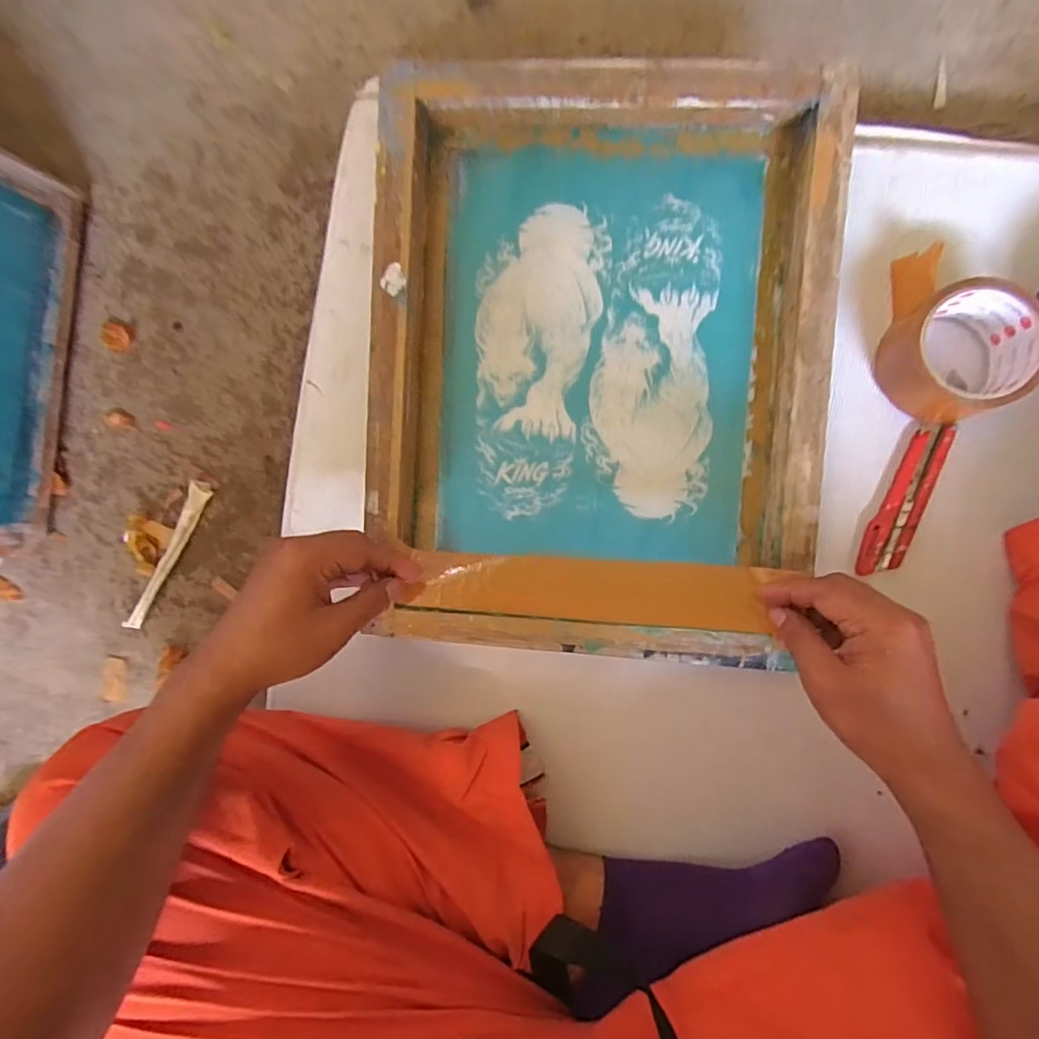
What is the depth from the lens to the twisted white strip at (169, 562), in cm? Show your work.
Edge pixels: (204, 482), (134, 630)
Real size across the line of sight ≈ 17.1 cm
Size in the image = √((204 - 134)² + (630 - 482)²) = 164 px
Focal length ≈ 550 px
Distance = focal length · real size / size in the image = 550 · 17.1 / 164 = 57.3 cm
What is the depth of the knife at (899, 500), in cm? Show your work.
Edge pixels: (943, 423), (866, 577)
Real size across the line of sight ≈ 14.0 cm
Size in the image = √((943 - 866)² + (577 - 423)²) = 172 px
Distance = focal length · real size / size in the image = 550 · 14.0 / 172 = 44.8 cm
